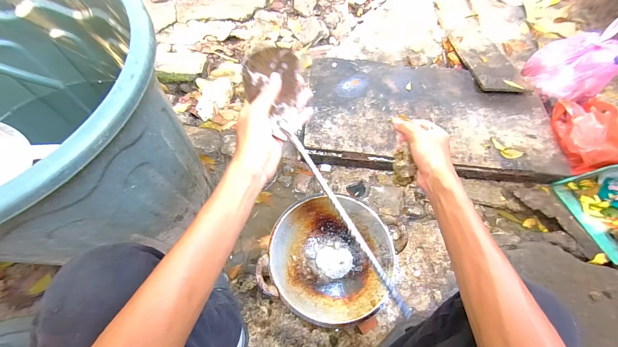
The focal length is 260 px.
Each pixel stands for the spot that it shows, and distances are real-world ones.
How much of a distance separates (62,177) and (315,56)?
3.495 ft

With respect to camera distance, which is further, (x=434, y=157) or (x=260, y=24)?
(x=260, y=24)

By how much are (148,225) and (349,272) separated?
519 mm

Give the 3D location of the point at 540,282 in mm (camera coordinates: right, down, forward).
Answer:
(662, 313, 745)

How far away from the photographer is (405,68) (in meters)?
1.050

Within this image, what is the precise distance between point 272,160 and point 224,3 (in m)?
1.315

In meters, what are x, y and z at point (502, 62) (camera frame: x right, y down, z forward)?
(0.791, -0.455, 1.068)

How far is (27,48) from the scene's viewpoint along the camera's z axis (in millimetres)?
534

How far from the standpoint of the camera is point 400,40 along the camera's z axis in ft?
4.016

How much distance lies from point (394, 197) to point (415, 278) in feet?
0.802

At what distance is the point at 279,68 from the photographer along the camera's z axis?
0.339 m

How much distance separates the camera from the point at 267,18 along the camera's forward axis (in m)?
1.277

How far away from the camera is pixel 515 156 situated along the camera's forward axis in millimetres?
871

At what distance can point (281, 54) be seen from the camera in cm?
33.3

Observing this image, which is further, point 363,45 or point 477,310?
point 363,45

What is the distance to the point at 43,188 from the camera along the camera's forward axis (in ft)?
0.853

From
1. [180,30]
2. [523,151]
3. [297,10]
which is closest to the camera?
[523,151]

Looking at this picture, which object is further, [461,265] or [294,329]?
[294,329]

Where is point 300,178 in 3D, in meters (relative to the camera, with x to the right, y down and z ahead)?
(-0.027, 0.016, 0.876)

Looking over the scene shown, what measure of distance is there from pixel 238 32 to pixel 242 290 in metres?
1.127

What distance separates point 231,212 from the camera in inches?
10.90

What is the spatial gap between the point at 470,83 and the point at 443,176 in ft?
2.915

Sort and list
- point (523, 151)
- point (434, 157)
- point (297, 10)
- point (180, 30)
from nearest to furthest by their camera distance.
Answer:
point (434, 157) < point (523, 151) < point (180, 30) < point (297, 10)
